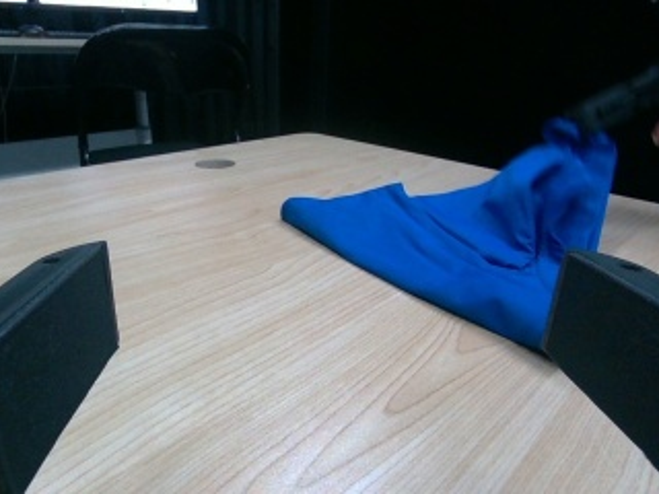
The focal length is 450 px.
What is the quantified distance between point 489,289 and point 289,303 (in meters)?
0.11

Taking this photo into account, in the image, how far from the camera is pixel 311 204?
0.36 m

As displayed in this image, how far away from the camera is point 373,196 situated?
381 millimetres

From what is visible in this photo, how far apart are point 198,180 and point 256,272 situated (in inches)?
8.92

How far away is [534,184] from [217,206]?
258 mm

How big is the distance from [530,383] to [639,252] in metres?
0.21

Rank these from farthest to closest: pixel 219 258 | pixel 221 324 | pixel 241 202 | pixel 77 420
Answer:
pixel 241 202, pixel 219 258, pixel 221 324, pixel 77 420

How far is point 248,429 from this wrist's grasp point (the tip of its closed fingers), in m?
0.09

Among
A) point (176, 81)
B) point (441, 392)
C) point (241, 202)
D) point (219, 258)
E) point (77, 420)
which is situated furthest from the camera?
point (176, 81)

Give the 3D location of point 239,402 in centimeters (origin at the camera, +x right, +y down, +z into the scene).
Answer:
(-3.7, 6.4, 18.2)

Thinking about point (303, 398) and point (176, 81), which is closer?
point (303, 398)

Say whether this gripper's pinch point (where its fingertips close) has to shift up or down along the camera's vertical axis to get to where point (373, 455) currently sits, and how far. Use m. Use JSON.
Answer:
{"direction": "down", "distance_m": 0.068}

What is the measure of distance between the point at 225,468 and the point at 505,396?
0.12 meters

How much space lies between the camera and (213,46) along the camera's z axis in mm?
1009

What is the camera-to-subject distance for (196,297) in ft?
0.84

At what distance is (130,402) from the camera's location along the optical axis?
0.18 metres

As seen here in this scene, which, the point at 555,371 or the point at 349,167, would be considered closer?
the point at 555,371

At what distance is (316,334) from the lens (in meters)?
0.23

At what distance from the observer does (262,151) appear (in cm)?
61.6

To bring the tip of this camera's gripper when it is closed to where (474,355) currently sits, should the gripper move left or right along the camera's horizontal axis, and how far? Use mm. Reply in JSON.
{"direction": "right", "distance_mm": 71}

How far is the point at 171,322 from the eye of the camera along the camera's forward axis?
231mm

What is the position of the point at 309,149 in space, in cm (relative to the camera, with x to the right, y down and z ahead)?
(-2.9, -13.9, 63.5)

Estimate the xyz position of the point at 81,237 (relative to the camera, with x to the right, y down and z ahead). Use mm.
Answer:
(-189, -7, 324)

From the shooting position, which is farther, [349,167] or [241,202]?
[349,167]

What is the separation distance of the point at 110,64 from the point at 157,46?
10.8 centimetres

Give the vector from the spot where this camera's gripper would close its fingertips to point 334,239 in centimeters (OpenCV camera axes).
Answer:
(0.4, -1.3, 21.1)

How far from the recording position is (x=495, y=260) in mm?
308
